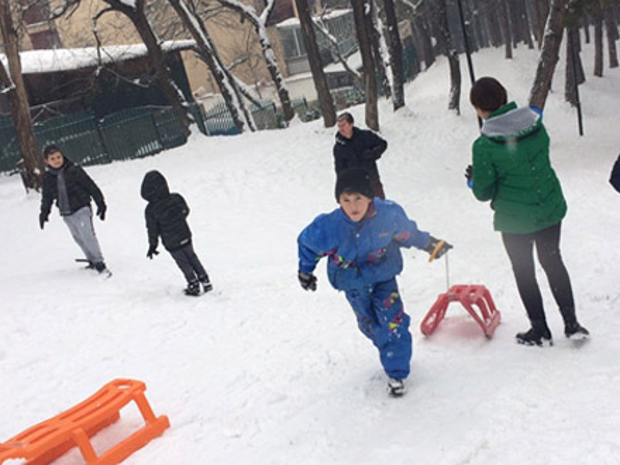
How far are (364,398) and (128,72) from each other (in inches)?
923

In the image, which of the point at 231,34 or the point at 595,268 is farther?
the point at 231,34

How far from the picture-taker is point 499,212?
4240 mm

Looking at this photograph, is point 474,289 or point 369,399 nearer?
point 369,399

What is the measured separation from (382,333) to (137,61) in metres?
23.5

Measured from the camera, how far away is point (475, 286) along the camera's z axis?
517 cm

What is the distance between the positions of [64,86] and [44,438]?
2236 centimetres

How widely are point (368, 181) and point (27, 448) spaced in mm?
2685

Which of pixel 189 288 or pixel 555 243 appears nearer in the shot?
pixel 555 243

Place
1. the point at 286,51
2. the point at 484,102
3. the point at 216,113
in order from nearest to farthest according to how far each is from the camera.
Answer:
the point at 484,102 → the point at 216,113 → the point at 286,51

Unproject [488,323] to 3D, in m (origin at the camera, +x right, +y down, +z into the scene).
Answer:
(1.46, 0.74, 4.88)

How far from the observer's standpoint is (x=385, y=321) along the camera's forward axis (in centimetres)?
416

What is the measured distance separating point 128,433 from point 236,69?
129ft

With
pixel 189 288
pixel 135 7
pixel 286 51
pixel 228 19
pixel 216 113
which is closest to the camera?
pixel 189 288

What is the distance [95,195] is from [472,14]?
34.2 metres

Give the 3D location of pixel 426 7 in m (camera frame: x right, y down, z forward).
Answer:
(6.24, -12.03, 32.20)

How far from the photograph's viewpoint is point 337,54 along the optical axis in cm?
2705

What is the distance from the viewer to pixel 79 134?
18141 millimetres

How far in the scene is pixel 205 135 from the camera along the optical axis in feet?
64.5

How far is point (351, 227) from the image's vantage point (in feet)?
13.3

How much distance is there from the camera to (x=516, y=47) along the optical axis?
3481 cm

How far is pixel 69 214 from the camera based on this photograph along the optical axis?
331 inches

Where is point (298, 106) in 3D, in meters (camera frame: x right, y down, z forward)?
(-0.57, -6.20, 29.94)
